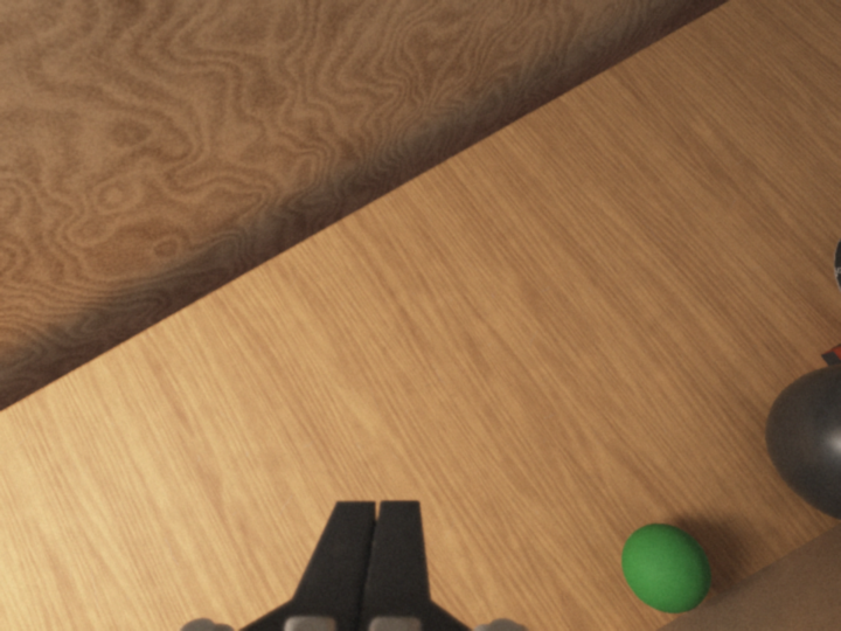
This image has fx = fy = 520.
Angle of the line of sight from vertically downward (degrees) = 18
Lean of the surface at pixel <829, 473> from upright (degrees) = 26
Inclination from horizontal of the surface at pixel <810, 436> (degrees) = 66
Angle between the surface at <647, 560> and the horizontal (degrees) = 48
